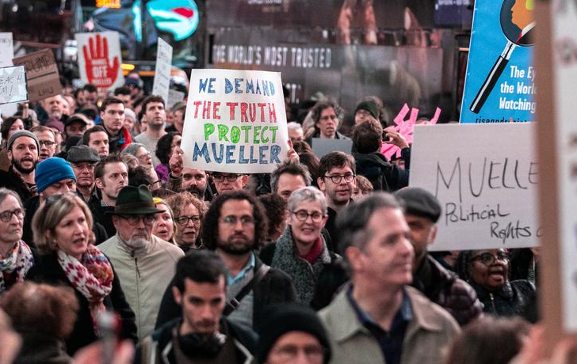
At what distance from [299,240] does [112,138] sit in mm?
7067

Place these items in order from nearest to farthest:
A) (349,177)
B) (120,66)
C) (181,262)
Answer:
(181,262)
(349,177)
(120,66)

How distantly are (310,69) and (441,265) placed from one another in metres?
16.7

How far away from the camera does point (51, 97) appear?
57.5 ft

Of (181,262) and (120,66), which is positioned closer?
(181,262)

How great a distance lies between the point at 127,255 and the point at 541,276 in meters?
4.22

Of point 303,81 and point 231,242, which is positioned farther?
point 303,81

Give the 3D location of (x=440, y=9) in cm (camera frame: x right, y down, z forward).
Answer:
(178, -203, 1763)

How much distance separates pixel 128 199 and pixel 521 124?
2067mm

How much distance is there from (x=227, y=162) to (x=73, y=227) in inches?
133

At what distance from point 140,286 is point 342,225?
2.38 meters

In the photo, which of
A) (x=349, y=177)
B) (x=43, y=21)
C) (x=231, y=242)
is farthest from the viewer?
(x=43, y=21)

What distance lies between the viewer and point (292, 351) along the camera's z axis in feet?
15.8

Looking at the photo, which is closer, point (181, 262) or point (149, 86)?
point (181, 262)

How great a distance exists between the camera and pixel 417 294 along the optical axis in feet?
17.9

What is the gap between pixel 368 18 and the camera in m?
20.7

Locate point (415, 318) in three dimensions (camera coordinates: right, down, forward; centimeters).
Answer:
(45, 48, 529)

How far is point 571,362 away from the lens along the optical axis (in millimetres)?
3788

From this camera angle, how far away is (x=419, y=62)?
18660 mm

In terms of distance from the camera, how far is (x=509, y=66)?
392 inches

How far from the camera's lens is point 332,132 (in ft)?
46.3

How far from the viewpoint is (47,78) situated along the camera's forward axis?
16.7 metres

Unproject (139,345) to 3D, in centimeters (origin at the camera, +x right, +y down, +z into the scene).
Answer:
(-57, 63, 579)
